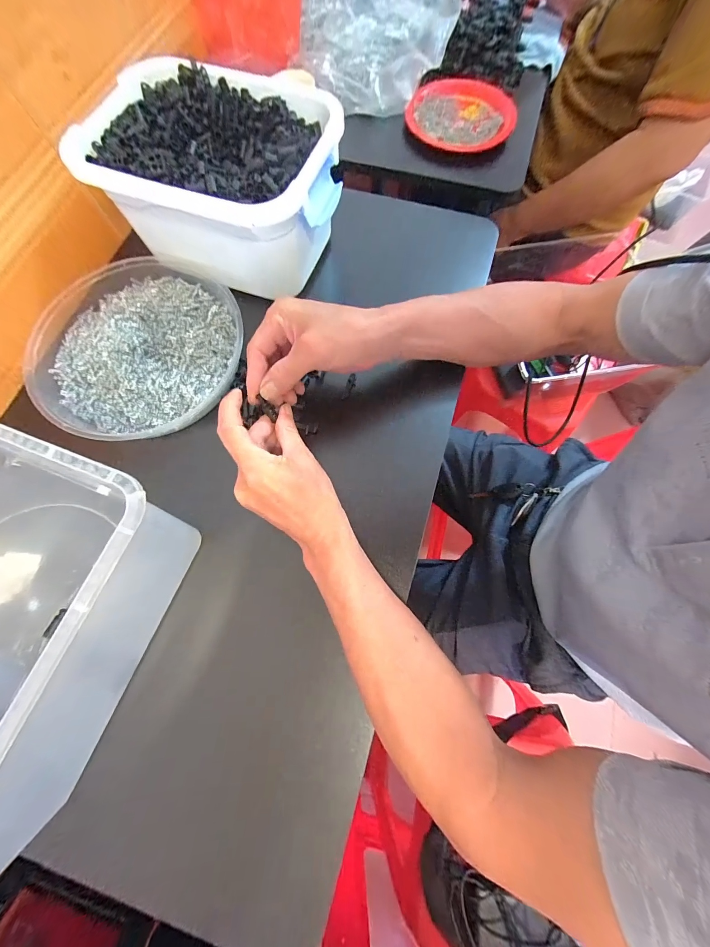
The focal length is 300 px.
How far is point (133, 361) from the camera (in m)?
0.33
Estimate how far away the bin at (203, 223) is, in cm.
34.7
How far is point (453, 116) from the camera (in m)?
0.46
